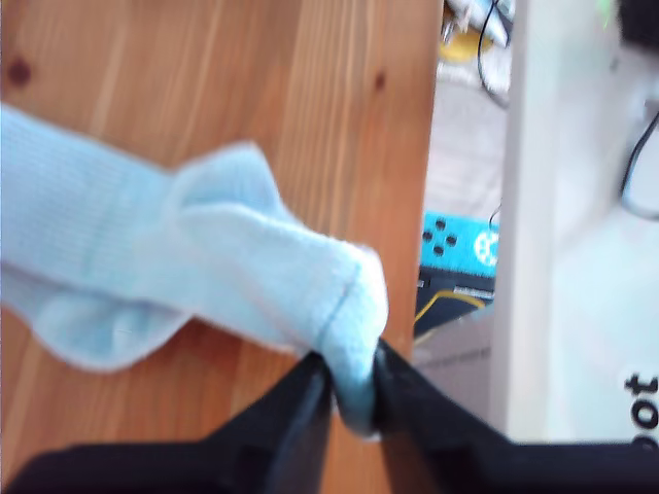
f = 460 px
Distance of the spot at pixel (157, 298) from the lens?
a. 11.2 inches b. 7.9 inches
b
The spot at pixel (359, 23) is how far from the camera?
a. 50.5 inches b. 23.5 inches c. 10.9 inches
c
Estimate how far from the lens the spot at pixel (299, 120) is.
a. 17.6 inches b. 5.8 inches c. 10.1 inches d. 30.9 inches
c
